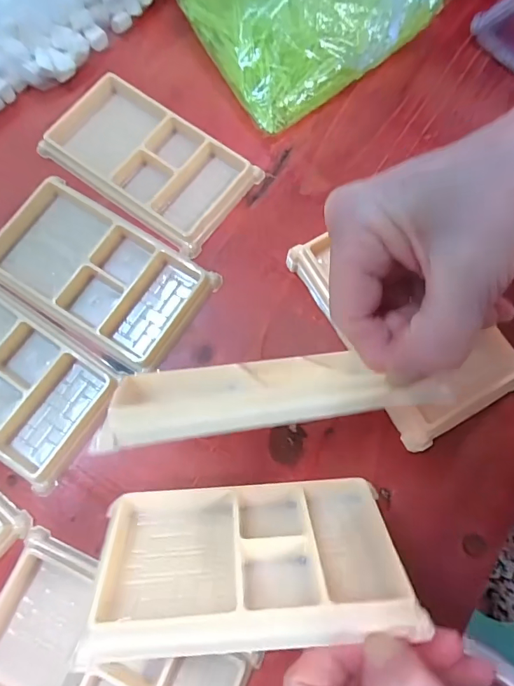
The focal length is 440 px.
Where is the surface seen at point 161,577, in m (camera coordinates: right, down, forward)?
(-0.042, 0.104, 0.194)

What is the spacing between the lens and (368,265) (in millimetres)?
155

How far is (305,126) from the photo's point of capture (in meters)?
0.309

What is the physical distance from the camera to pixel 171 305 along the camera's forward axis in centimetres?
28.0

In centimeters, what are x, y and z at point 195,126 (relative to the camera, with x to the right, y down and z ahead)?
(-4.3, -15.0, 30.5)

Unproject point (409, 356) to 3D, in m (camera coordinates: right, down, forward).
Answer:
(0.054, 0.005, 0.156)

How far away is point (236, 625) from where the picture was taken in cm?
16.6

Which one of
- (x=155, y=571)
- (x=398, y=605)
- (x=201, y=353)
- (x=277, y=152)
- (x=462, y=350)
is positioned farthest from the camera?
(x=277, y=152)

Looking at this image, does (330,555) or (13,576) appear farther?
(13,576)

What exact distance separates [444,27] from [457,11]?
20mm

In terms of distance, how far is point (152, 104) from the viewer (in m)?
0.308

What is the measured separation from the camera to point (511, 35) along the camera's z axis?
0.334m

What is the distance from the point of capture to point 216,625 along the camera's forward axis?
0.542 ft

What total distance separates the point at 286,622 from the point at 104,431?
10.0 cm

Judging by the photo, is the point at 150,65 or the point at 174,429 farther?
the point at 150,65

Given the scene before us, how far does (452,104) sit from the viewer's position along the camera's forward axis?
1.056 feet

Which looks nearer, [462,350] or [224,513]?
[462,350]

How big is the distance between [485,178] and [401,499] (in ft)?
0.570

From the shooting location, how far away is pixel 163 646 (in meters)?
0.164

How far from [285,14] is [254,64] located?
0.034m

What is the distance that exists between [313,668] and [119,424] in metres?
0.116

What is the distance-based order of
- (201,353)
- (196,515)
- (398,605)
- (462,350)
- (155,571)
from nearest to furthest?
(462,350) → (398,605) → (155,571) → (196,515) → (201,353)

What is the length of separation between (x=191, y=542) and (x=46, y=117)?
0.316 metres
